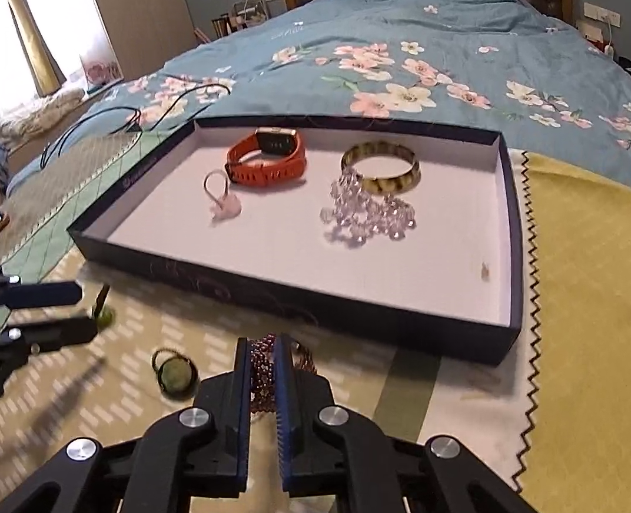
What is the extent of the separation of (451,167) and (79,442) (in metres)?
0.291

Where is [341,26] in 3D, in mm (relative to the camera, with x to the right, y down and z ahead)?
(102, -676, 914)

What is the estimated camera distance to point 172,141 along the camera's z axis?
1.067 feet

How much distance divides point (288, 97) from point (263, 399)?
0.534 metres

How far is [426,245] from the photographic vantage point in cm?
21.7

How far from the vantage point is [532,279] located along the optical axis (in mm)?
188

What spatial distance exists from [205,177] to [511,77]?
2.563 ft

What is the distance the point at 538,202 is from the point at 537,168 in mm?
41

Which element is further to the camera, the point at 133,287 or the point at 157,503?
the point at 133,287

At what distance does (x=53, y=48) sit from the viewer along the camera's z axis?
5.632 feet

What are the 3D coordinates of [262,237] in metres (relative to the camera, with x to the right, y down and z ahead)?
(-0.035, -0.013, 0.240)

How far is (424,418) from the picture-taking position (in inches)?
5.64

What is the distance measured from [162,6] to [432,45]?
93.52 inches

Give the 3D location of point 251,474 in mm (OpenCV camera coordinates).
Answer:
(-24, 93, 133)

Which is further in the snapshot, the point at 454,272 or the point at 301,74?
the point at 301,74

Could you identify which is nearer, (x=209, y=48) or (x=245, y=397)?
(x=245, y=397)

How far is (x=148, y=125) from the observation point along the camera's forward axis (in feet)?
2.380

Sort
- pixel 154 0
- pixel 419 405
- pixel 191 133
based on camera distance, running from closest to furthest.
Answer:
pixel 419 405
pixel 191 133
pixel 154 0

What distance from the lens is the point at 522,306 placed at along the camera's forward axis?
14.1 cm

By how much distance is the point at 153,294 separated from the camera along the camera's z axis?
215mm

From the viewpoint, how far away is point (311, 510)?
12.0 cm

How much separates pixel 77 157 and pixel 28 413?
0.396m

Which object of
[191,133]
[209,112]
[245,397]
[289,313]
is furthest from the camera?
[209,112]
